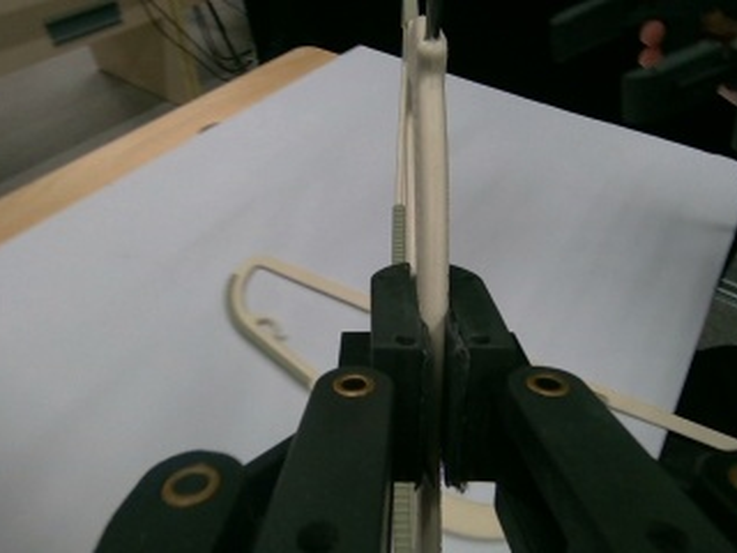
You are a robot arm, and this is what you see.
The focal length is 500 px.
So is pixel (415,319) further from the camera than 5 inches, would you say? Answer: Nope
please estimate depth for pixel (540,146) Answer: 52 centimetres
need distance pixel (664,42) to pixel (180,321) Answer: 35 centimetres
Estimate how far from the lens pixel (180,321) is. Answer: 36 centimetres
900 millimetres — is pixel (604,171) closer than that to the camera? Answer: Yep
